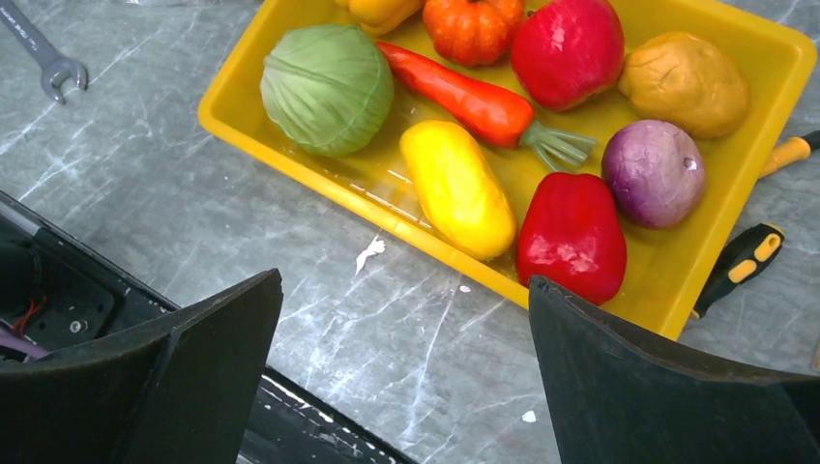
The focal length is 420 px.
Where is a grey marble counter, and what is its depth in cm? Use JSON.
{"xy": [192, 222], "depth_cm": 37.4}
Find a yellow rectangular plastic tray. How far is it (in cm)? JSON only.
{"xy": [237, 101], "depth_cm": 33.6}
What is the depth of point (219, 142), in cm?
38.3
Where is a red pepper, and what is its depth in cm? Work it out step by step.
Location: (571, 237)
Opposite edges: (525, 220), (626, 248)
Span in pixels = sqrt((626 - 525)**2 + (248 - 220)**2) = 105 px
Physical span ~ 6.5 cm
Distance from the camera = focal length * physical span / span in pixels = 420 * 6.5 / 105 = 26.0 cm
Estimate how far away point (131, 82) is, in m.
0.41
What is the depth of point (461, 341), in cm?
32.8
